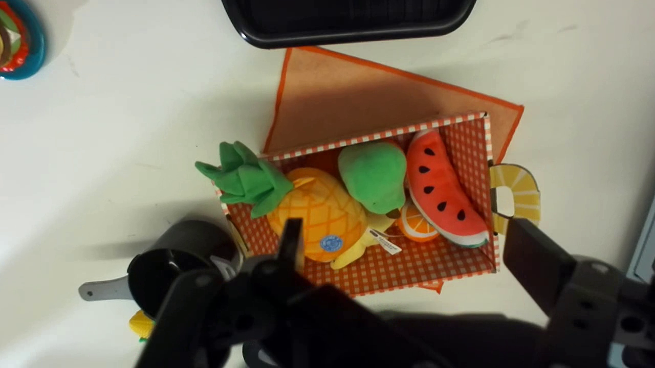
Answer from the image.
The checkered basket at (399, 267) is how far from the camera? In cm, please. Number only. 42.4
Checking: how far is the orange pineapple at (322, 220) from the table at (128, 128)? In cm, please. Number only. 26.9
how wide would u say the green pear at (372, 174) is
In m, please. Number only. 0.057
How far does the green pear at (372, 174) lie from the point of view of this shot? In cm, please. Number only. 33.7
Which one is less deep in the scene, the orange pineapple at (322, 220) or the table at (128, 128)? orange pineapple
